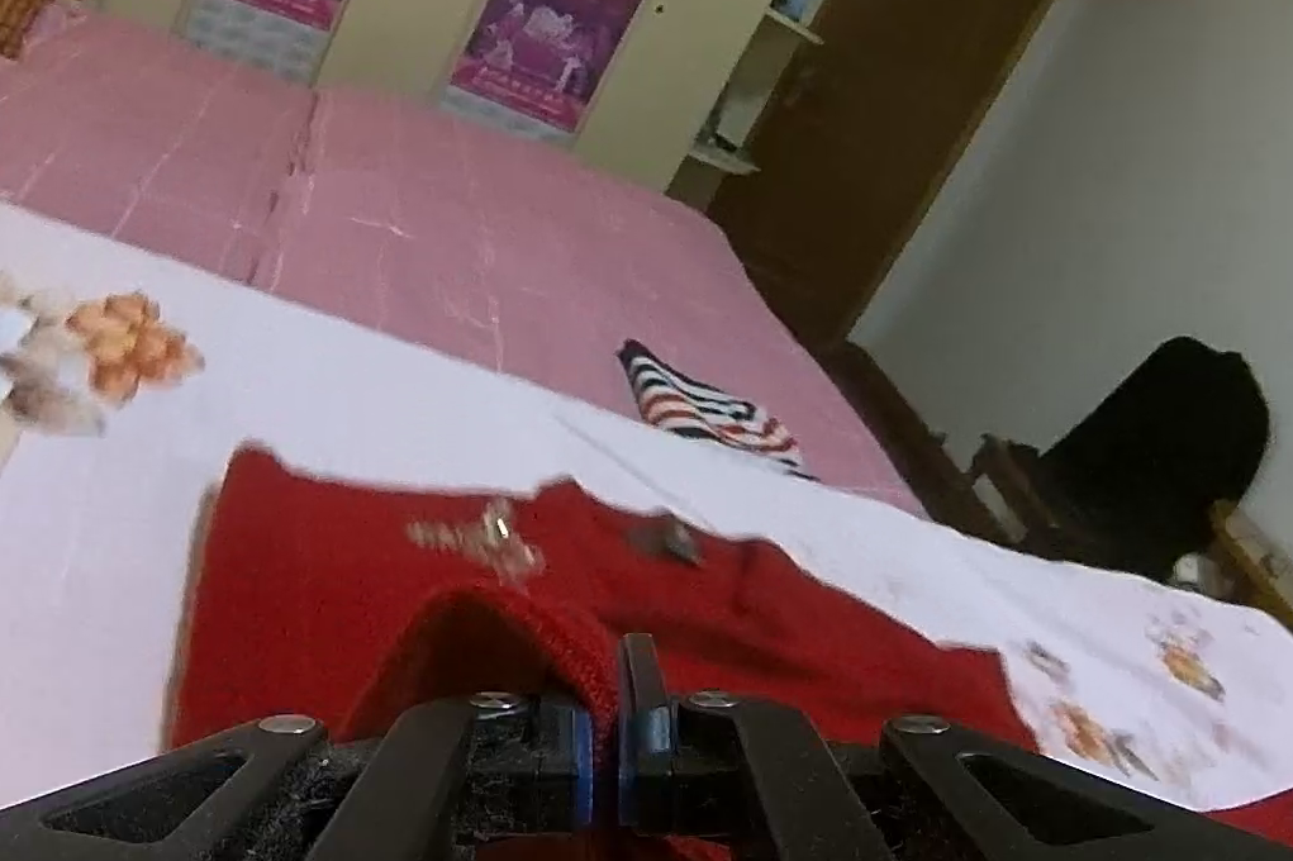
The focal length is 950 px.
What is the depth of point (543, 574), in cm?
41.1
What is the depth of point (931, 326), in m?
3.500
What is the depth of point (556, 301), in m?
1.337
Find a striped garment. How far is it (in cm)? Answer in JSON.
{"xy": [685, 407], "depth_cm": 120.6}
